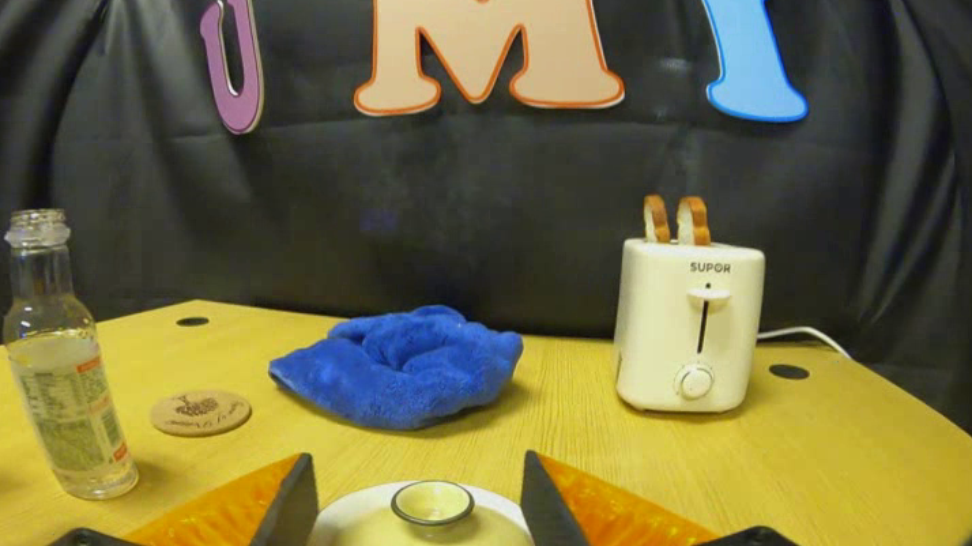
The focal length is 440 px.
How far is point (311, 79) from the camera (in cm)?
61.0
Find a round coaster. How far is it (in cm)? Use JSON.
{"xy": [200, 413], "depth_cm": 33.7}
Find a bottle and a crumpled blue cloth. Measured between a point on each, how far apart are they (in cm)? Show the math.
Bottle: at (63, 358), depth ≈ 17.6 cm
Crumpled blue cloth: at (402, 364), depth ≈ 41.2 cm
Offset across the image ≈ 18.2 cm
Depth offset = 41.2 - 17.6 = 23.6 cm
Total distance = √(offset across the image² + depth offset²) = √(18.2² + 23.6²) = 29.8 cm
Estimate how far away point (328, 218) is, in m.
0.668
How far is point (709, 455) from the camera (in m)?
0.276
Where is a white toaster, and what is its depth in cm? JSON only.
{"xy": [688, 324], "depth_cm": 34.4}
